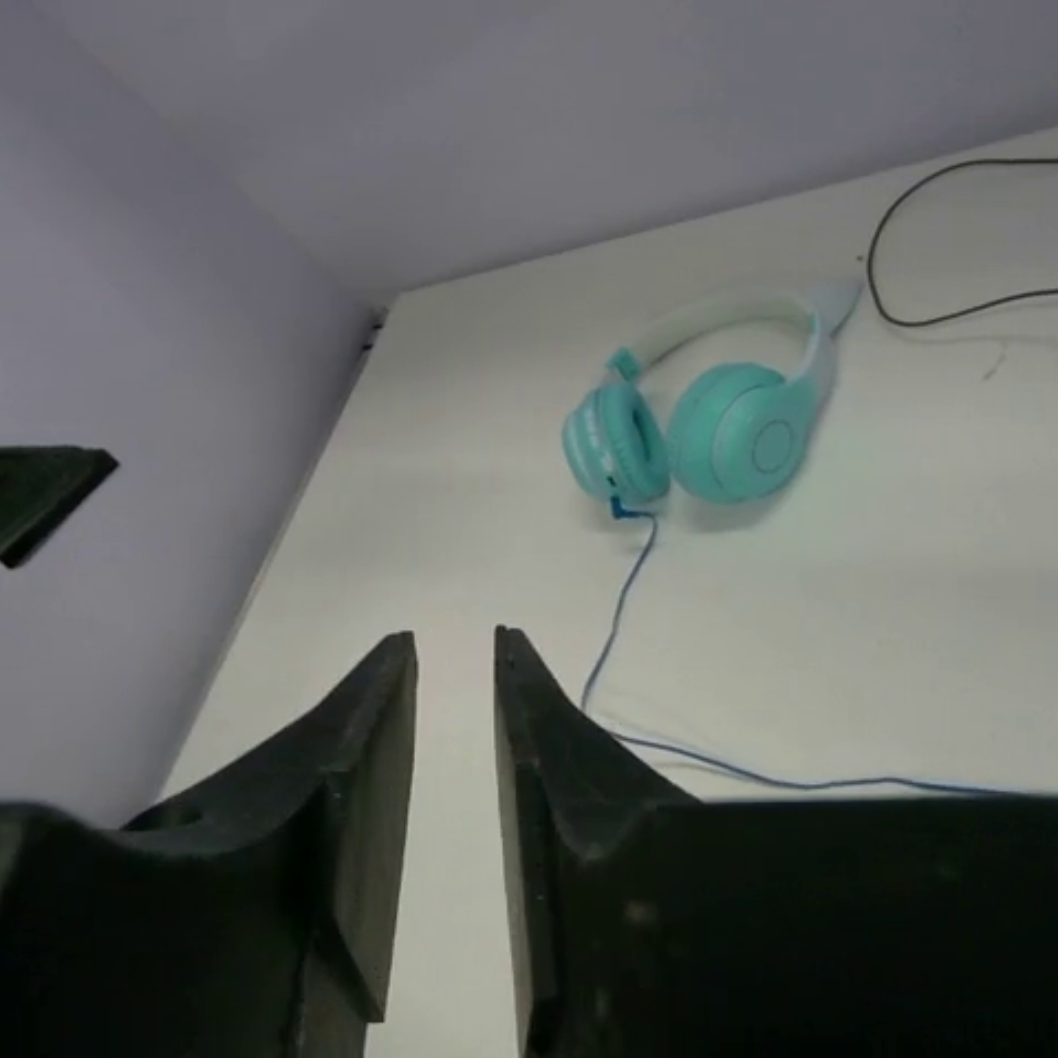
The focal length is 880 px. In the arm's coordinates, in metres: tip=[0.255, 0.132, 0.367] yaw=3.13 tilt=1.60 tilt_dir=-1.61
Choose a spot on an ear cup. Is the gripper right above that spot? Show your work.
Ear cup: pixel (737, 435)
Going straight down, the gripper lands at: (994, 1026)
Gap right in the picture ≈ -0.009 m
Gap up in the picture ≈ 0.293 m
Picture right, in the arm's axes = (cos(yaw), sin(yaw)) = (cos(3.13), sin(3.13)) = (-1.000, 0.012)
Picture up, in the arm's axes = (-sin(yaw), cos(yaw)) = (-0.012, -1.000)
Move = gap right * picture right + gap up * picture up = -0.009 * (-1.000, 0.012) + 0.293 * (-0.012, -1.000) = (0.005, -0.293) m
New position = tip + move = (0.255, 0.132) + (0.005, -0.293) = (0.260, -0.161) m
Length of the move = sqrt(0.005^2 + (-0.293)^2) = 0.293 m
Lined up (within 0.02 m)? 0.293 >= 0.02, so no
